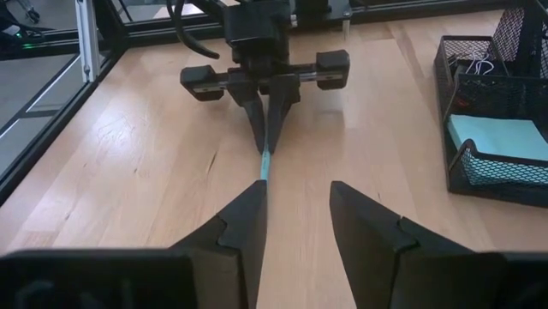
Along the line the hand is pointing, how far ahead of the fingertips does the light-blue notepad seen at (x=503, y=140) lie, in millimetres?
Roughly 140mm ahead of the tips.
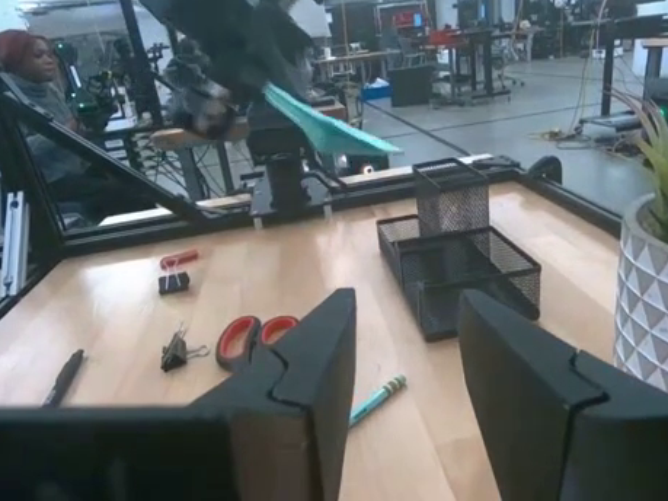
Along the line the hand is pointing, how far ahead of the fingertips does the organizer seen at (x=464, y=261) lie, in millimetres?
Roughly 352mm ahead of the tips.
